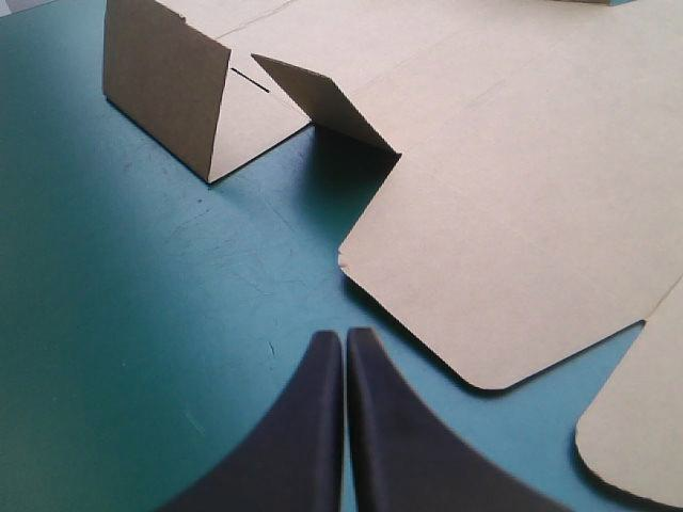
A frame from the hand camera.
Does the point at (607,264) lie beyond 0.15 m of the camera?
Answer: yes
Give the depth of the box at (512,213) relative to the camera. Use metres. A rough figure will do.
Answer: 0.35 m
